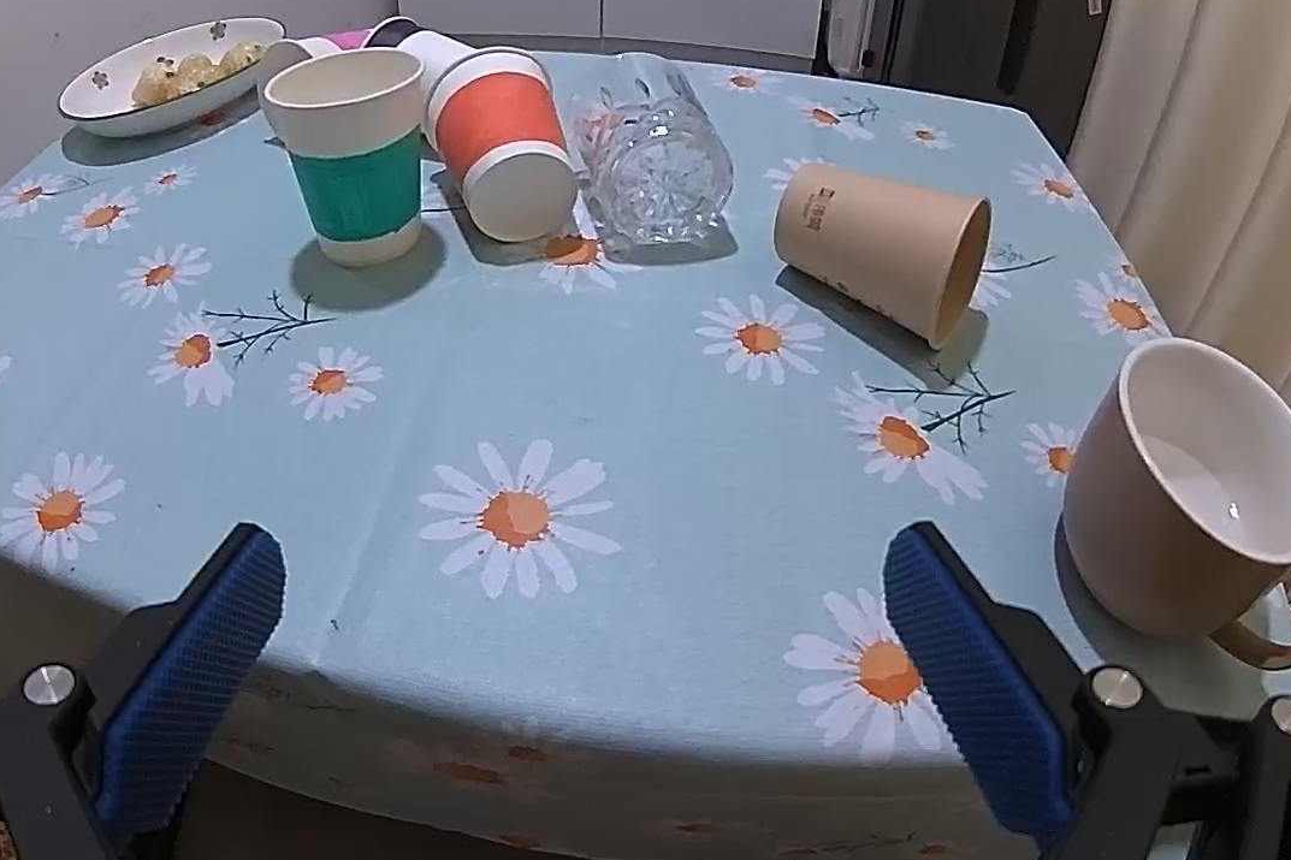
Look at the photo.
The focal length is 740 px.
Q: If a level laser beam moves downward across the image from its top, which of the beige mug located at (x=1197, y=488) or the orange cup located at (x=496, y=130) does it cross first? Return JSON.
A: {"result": "the orange cup"}
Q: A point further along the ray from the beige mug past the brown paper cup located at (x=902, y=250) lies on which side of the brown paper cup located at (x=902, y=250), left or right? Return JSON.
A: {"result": "left"}
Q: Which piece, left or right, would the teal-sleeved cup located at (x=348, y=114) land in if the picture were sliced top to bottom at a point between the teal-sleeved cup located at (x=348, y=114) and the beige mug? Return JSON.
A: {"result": "left"}
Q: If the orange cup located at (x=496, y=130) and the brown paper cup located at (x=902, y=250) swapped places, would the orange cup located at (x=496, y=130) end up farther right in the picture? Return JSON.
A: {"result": "yes"}
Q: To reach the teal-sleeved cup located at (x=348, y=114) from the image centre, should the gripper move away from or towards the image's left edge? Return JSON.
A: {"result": "towards"}
